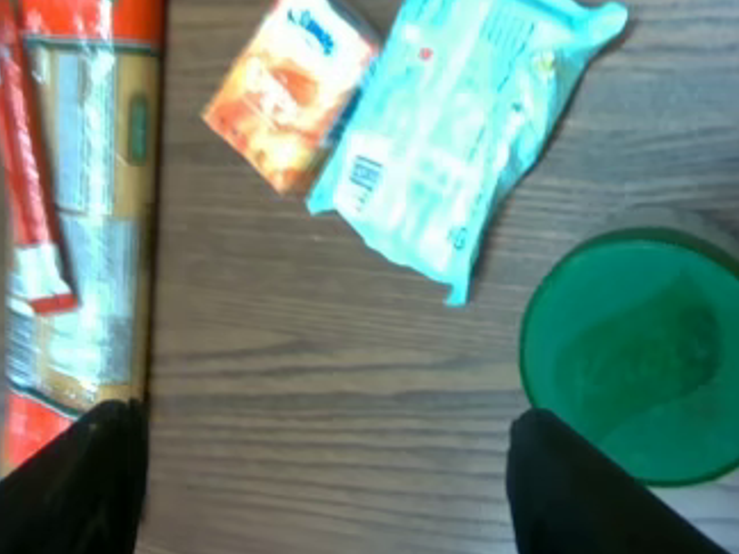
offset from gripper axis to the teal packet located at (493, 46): 6 cm to the right, 0 cm up.
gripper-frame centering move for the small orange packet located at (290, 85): 2 cm to the left, 2 cm down.
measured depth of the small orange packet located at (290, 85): 30 cm.
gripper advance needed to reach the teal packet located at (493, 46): 19 cm.
